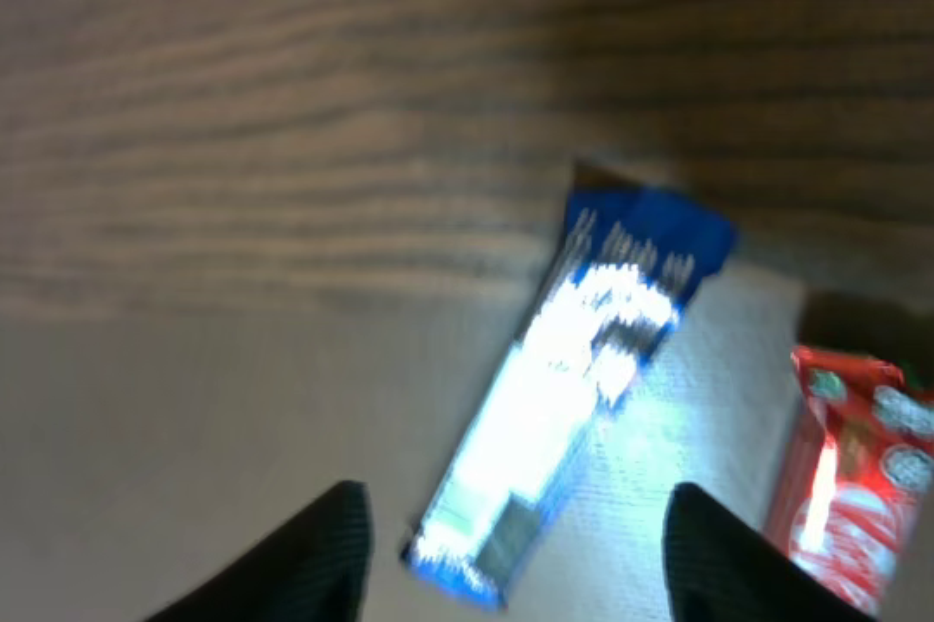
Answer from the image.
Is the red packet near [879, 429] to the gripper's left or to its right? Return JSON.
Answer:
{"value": "right"}
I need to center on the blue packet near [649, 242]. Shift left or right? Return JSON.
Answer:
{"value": "right"}
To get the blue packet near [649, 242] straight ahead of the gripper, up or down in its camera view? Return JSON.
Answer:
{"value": "up"}
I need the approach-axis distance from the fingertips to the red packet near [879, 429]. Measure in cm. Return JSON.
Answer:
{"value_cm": 3.0}
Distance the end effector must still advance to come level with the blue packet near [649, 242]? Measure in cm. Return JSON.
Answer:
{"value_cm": 5.3}
